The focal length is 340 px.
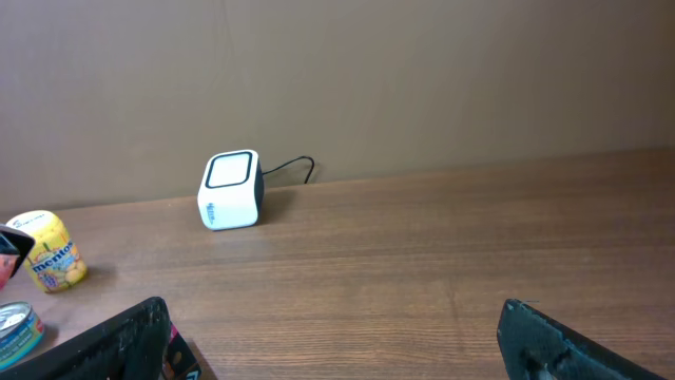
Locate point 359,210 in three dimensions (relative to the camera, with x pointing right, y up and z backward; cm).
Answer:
(3.9, -3.3, -52.9)

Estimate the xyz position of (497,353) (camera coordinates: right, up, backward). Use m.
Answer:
(0.136, -0.136, -0.282)

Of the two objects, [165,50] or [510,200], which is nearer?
[510,200]

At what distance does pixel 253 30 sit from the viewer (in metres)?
0.56

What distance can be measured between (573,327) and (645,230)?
7.65 inches

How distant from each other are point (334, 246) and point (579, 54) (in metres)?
0.48

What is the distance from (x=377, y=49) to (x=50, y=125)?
0.64 meters

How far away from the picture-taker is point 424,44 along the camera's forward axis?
1.784 ft

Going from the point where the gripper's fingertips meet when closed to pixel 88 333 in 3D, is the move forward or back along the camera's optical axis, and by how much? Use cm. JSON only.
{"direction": "back", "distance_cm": 2.4}

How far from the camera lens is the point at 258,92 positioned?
599 mm

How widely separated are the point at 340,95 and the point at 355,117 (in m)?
0.05

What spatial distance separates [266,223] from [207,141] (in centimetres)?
22.4

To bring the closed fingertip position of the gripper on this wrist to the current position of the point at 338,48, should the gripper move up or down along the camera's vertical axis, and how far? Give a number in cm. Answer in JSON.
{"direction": "up", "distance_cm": 26.5}

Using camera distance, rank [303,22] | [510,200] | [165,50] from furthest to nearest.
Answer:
[165,50]
[303,22]
[510,200]

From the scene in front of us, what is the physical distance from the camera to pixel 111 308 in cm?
40.5

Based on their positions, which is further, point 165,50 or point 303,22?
point 165,50

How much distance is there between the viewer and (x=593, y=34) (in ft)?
1.69

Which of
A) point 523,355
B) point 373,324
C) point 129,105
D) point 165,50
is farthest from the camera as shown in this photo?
point 129,105

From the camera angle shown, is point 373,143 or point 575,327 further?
point 373,143

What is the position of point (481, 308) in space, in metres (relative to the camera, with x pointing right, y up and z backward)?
(0.141, -0.114, -0.325)

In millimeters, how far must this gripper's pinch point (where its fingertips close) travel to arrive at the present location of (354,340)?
244

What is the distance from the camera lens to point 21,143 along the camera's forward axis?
67.8cm

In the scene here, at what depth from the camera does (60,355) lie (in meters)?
0.06

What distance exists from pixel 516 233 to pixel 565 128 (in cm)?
28.2

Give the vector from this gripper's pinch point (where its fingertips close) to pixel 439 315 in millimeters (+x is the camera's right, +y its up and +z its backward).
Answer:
(101, -85, -231)

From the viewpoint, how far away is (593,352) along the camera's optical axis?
6.4cm

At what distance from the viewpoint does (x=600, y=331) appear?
0.28 meters
